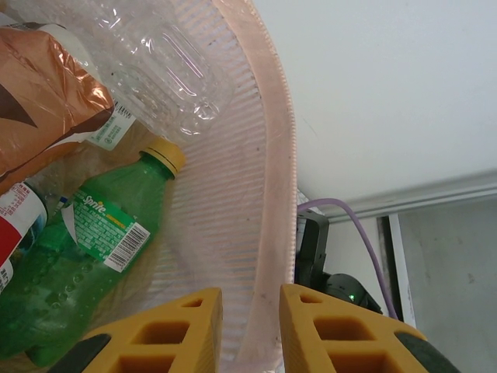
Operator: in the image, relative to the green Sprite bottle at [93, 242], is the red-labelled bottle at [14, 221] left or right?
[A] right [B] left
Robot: B
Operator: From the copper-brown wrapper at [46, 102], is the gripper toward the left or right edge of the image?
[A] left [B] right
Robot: B
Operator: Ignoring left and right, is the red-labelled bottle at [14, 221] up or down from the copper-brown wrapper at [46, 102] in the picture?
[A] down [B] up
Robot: A
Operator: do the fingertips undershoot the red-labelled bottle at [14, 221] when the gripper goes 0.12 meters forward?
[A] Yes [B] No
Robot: B
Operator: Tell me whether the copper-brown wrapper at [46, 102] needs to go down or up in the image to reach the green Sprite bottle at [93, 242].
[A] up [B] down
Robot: B
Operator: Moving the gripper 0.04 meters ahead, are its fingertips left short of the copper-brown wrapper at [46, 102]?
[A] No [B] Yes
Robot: B
